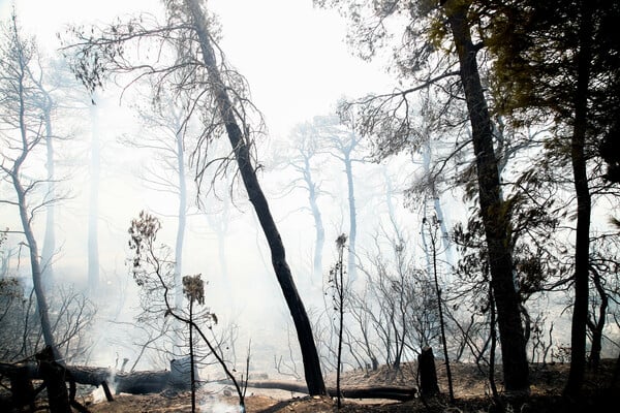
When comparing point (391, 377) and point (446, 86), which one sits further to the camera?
point (391, 377)

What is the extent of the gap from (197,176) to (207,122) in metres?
1.81

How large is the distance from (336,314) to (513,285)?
17.7 metres

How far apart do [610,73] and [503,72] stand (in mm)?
866

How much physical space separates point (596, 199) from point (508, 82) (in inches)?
71.2

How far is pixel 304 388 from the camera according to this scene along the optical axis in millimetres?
7844

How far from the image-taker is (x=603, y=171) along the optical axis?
3699mm

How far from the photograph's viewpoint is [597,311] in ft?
46.0

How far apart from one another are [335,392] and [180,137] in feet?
61.2

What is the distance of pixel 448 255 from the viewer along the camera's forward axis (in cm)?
3002

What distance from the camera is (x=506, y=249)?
434 cm

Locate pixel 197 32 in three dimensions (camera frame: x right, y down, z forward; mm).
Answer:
(-2223, -3453, 6320)

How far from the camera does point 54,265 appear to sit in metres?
30.2

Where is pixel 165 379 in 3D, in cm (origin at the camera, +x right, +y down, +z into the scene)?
(-353, 424, 780)

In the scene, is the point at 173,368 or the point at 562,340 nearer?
the point at 173,368

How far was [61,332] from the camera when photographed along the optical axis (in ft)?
50.0

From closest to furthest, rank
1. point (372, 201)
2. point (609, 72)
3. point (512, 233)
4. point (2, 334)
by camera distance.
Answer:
point (609, 72), point (512, 233), point (2, 334), point (372, 201)

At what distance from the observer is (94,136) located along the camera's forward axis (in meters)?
25.2

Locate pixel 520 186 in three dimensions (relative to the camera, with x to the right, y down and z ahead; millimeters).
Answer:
(2639, -253, 4000)

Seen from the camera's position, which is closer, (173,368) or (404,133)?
(404,133)

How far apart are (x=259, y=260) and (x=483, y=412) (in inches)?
1496

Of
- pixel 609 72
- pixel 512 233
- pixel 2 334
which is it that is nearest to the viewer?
pixel 609 72

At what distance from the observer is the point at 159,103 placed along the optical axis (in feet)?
19.8
